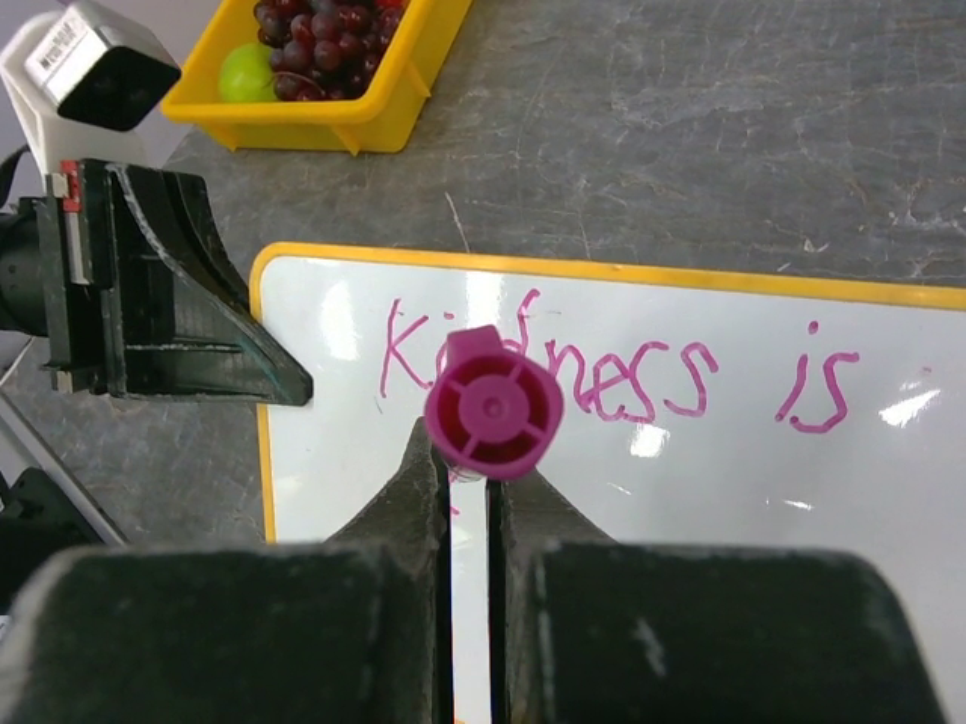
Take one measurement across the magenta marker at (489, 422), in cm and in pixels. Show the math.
True span ≈ 1.7 cm
Endpoints: (474, 469), (512, 353)
Span in the image = √((512 − 474)² + (469 − 353)²) = 122 px
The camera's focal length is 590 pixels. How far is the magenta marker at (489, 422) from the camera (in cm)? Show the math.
Depth = focal length × true span / span in the image = 590 × 1.7 / 122 = 8.2 cm
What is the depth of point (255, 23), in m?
0.560
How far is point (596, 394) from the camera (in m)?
0.204
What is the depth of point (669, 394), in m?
0.193
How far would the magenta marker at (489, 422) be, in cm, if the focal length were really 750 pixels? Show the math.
Depth = focal length × true span / span in the image = 750 × 1.7 / 122 = 10.5 cm
